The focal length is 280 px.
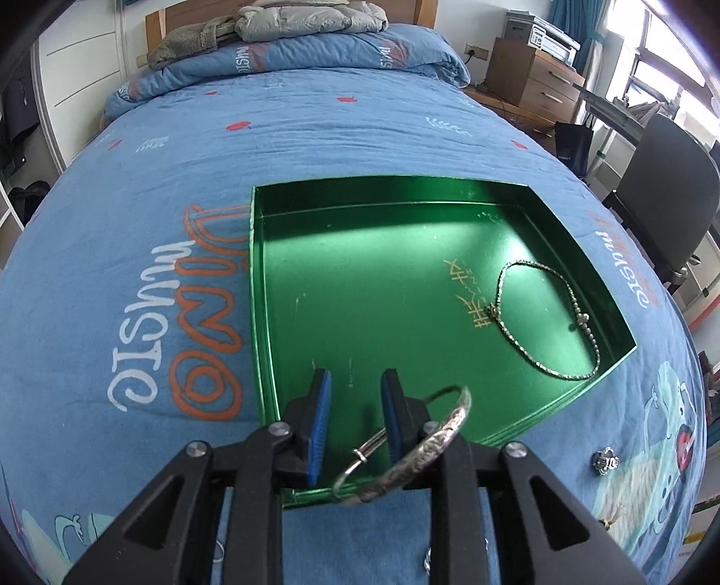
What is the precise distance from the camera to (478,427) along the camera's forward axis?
14.4cm

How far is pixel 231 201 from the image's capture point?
24.1 cm

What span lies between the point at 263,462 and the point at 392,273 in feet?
0.53

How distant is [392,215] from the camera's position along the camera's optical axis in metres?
0.24

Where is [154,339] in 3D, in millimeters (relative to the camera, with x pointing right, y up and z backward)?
(-142, -25, -156)

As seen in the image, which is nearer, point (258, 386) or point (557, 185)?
point (258, 386)

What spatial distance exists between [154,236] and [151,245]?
0.040ft

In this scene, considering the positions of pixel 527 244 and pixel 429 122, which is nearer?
pixel 527 244

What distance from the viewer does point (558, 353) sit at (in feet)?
0.58

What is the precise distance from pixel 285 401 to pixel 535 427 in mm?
163

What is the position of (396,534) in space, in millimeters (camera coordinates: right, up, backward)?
(22, -126, -110)

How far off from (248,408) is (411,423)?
10.3 centimetres

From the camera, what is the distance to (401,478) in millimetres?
64

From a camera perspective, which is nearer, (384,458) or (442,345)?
(384,458)

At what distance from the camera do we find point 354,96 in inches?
19.80

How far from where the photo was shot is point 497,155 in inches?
15.21

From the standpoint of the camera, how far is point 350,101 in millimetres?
466

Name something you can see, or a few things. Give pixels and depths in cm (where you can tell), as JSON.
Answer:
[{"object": "bed", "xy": [360, 122], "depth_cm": 38.9}, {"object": "bangle", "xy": [419, 455]}]
